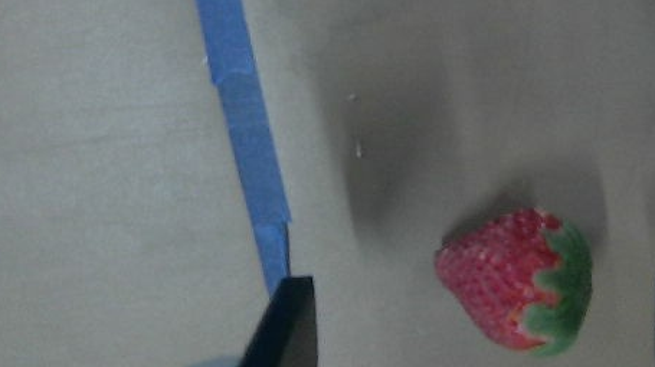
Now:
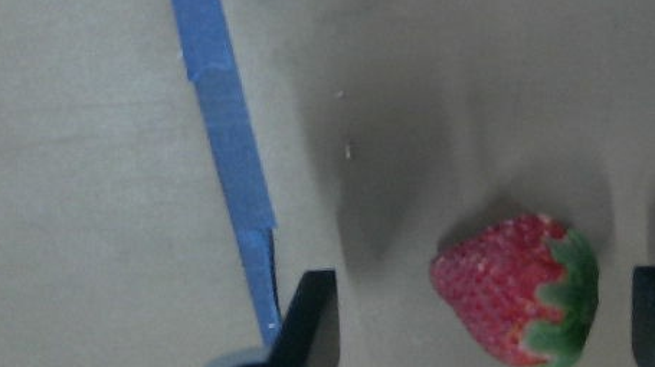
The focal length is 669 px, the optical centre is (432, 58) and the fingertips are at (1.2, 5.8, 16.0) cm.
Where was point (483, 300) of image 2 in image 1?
[484, 286]
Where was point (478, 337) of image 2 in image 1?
[480, 322]
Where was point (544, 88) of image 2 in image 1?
[541, 91]
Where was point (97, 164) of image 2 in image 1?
[126, 162]
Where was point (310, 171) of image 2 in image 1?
[323, 169]
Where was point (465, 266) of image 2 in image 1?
[468, 256]
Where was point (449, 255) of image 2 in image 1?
[453, 246]
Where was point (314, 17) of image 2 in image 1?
[329, 26]
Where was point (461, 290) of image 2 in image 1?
[464, 278]
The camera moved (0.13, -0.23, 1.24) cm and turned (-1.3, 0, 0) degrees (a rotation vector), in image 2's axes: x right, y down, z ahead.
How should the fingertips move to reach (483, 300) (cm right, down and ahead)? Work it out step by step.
In image 1: (484, 286)
Lens distortion: small
Corrected for the turn = (484, 286) rotated by (1.3, 0, 0) degrees = (484, 269)
Parallax in y = 269 - 300 = -31 px
Pixels from centre = 269 - 58 = 211 px
Depth = (focal length * move down - pixels from centre * move ahead) / parallax = (669 * (-0.23) - 211 * 1.24) / (-31) = (-153.87 - 261.64) / (-31) = -415.51 / (-31) = 13.4 cm
Right of the camera = (x - centre x) * depth / focal length = (483 - 432) * 13.4 / 669 = 1.0 cm
Down from the camera = (y - centre y) * depth / focal length = (300 - 58) * 13.4 / 669 = 4.8 cm
From the fingertips = (right, down, depth) - fingertips = (1.0, 4.8, 13.4) - (1.2, 5.8, 16.0) = (-0.2, -1.0, -2.6) cm
Between the fingers? maybe
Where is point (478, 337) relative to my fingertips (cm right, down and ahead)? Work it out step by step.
In image 1: (480, 322)
Lens distortion: small
Corrected for the turn = (480, 322) rotated by (1.3, 0, 0) degrees = (480, 305)
Parallax in y = 305 - 337 = -32 px
Pixels from centre = 305 - 58 = 247 px
Depth = (focal length * move down - pixels from centre * move ahead) / parallax = (669 * (-0.23) - 247 * 1.24) / (-32) = (-153.87 - 306.28) / (-32) = -460.15 / (-32) = 14.4 cm
Right of the camera = (x - centre x) * depth / focal length = (478 - 432) * 14.4 / 669 = 1.0 cm
Down from the camera = (y - centre y) * depth / focal length = (337 - 58) * 14.4 / 669 = 6.0 cm
From the fingertips = (right, down, depth) - fingertips = (1.0, 6.0, 14.4) - (1.2, 5.8, 16.0) = (-0.2, 0.2, -1.6) cm
Between the fingers? yes
